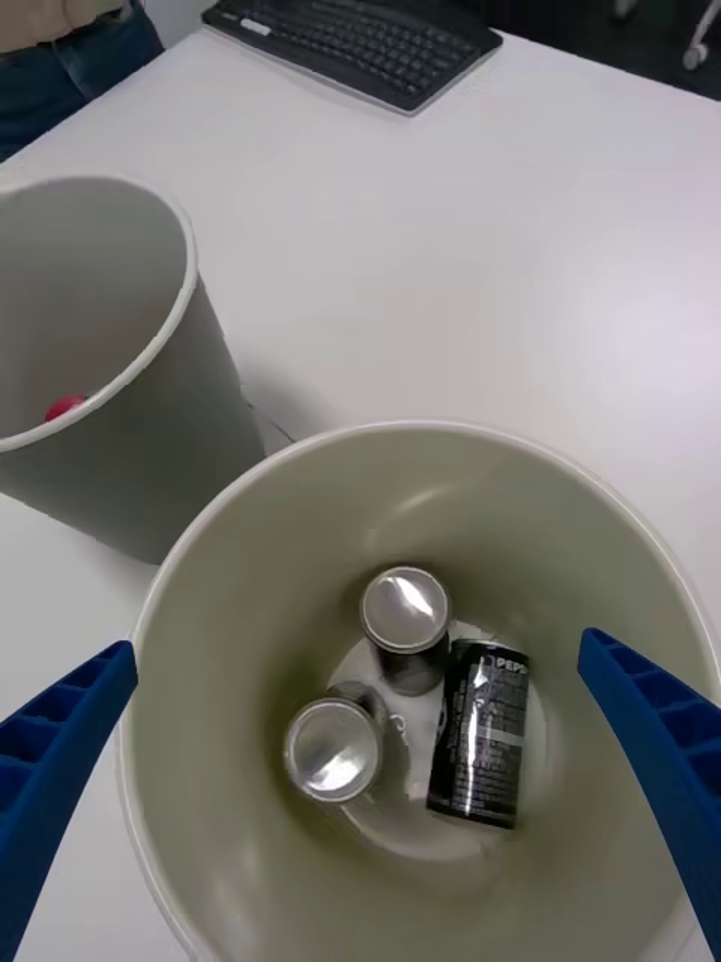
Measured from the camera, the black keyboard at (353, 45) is 29.5 inches away.
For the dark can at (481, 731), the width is 2.0 inches.
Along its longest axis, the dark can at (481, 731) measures 3.9 inches.
